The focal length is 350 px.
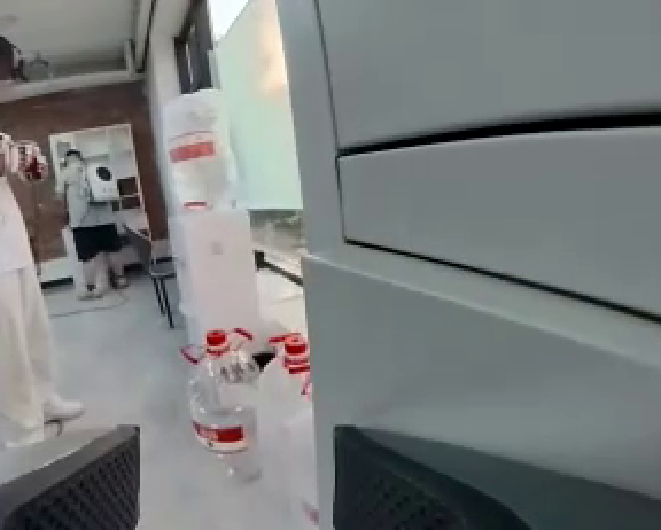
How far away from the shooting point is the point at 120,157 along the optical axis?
3.343 meters

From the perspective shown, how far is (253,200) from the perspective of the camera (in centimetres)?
224.5

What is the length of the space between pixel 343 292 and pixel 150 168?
13.690 feet

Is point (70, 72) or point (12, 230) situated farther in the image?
point (70, 72)

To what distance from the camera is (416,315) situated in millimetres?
96

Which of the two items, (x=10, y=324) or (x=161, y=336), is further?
(x=161, y=336)

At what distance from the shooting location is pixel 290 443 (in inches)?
30.94

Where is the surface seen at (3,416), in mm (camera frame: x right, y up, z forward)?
(-1153, -583, 846)

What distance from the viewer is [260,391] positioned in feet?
3.254

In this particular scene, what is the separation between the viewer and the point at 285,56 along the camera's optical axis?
12.6 centimetres

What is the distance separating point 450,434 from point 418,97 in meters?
0.089

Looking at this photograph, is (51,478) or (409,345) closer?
(51,478)

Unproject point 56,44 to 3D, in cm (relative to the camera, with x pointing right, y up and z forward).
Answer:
(-266.4, 231.2, 242.8)

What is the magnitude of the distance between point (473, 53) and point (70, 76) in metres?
4.384

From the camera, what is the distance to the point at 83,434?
114.3 centimetres

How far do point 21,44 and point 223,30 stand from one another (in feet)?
7.449

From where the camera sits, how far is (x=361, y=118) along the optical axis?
0.332 feet

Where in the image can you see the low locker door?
[588, 336]
